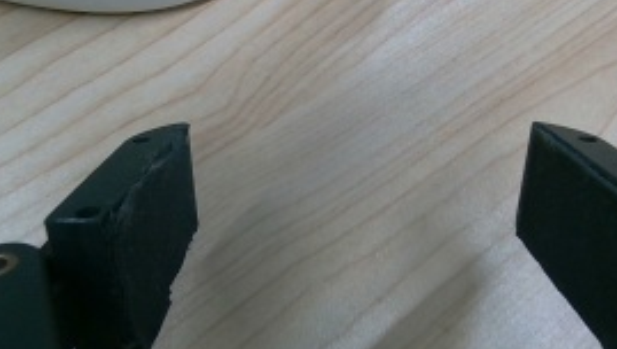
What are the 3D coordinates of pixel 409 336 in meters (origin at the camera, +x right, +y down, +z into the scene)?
(0.022, 0.035, 0.108)

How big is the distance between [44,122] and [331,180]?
72mm

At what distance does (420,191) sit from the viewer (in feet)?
0.398

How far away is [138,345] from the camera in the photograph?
7.5 cm

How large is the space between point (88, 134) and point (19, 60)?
3.0 cm

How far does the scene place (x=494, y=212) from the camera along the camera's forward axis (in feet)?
0.393

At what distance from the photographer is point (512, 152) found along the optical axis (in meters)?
0.127

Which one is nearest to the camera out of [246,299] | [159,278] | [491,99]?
[159,278]

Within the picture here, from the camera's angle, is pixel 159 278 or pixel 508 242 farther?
pixel 508 242

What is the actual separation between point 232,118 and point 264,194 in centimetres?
2.2

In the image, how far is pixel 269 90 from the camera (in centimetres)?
13.0

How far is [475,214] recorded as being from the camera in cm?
12.0

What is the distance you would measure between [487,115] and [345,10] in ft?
0.164

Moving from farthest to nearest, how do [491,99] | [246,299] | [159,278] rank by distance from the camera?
[491,99] → [246,299] → [159,278]

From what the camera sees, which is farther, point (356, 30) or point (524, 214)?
point (356, 30)

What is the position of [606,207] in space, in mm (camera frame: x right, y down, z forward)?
(47, 5, 77)

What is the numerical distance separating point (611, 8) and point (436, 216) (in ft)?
0.301

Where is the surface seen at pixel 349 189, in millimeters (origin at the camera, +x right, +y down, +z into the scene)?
(10, 4, 121)

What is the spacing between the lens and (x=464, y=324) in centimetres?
10.9

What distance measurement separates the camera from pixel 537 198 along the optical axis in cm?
9.7

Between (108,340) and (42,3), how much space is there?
9.9 cm

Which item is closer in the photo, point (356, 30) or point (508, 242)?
point (508, 242)

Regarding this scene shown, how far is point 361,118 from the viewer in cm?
12.9
